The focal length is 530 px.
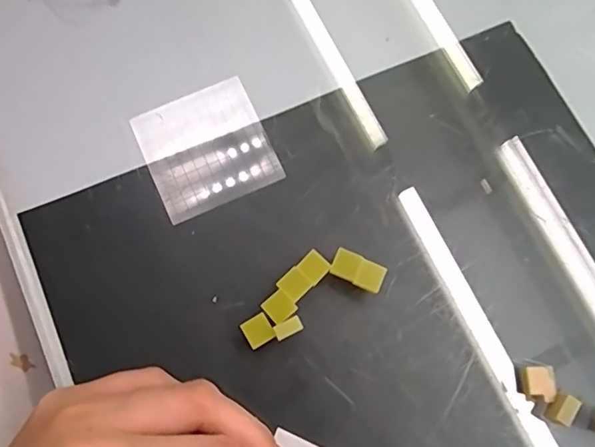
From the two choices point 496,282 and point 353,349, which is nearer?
point 353,349

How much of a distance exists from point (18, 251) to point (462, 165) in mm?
901

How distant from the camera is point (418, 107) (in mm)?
1013

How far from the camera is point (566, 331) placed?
95.8 cm

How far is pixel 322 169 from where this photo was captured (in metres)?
0.926

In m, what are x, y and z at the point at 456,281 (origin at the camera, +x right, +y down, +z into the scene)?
(0.256, 0.093, 0.866)

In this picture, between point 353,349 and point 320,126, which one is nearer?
point 353,349

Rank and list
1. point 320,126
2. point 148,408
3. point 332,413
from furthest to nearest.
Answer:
point 320,126
point 332,413
point 148,408

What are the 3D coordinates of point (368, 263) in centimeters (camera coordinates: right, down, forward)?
(2.8, 1.5, 20.7)

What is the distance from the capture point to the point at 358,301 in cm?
21.0

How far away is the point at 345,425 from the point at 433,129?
88.6cm

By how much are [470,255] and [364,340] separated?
0.875 m

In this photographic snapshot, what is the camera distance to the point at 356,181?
927 millimetres

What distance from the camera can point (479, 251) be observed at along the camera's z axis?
3.348 ft

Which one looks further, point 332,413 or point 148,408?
point 332,413

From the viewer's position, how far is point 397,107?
1.026 meters

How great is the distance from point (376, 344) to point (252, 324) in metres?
0.048

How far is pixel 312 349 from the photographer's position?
204 mm

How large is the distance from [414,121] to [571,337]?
1.564 feet

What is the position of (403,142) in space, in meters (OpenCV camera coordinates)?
(0.206, -0.157, 1.036)

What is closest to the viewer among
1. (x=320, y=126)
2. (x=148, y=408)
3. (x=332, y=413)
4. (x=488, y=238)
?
(x=148, y=408)

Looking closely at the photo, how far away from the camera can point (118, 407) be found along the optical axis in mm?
167

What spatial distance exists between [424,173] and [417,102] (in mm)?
136
